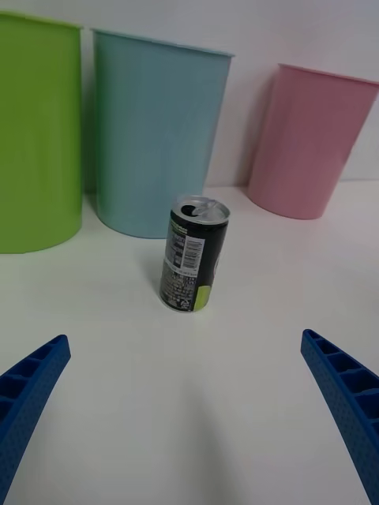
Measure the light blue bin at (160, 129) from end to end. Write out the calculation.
Actual span ≈ 22.0 cm
Edges: (129, 235), (163, 43)
Span in the image = sqrt((163 - 129)^2 + (235 - 43)^2) = 195 px
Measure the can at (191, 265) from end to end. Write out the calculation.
Actual span ≈ 11.2 cm
Edges: (184, 310), (203, 197)
Span in the image = sqrt((203 - 184)^2 + (310 - 197)^2) = 115 px
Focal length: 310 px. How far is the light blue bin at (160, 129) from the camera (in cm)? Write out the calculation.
Depth = focal length * actual span / span in the image = 310 * 22.0 / 195 = 35.0 cm
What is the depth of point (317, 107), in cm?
44.8
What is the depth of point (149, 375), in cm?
24.0
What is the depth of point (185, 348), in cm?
26.9
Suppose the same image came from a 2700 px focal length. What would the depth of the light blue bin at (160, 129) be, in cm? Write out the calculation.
Depth = focal length * actual span / span in the image = 2700 * 22.0 / 195 = 304.6 cm
